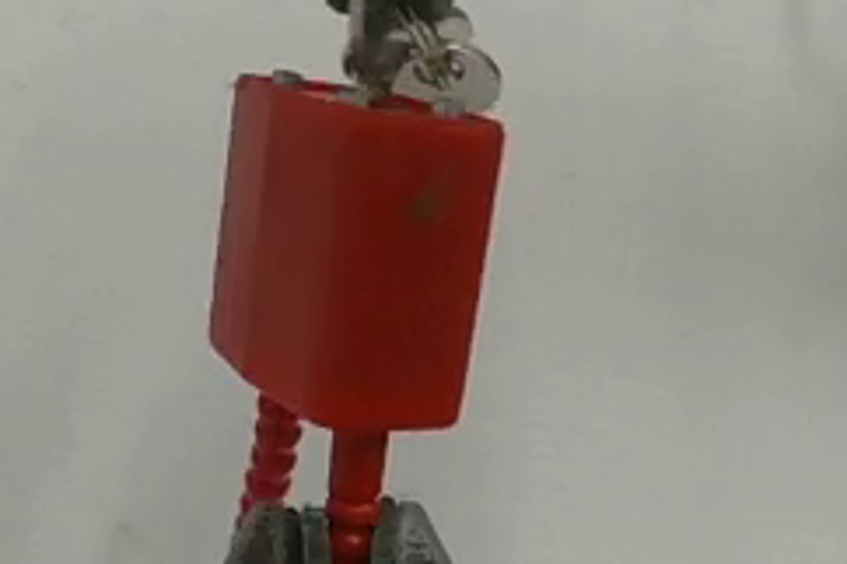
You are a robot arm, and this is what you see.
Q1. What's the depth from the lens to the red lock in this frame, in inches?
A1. The estimated depth of the red lock from the camera is 5.0 in.

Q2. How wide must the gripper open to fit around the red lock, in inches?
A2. The width across the red lock works out to 1.0 in.

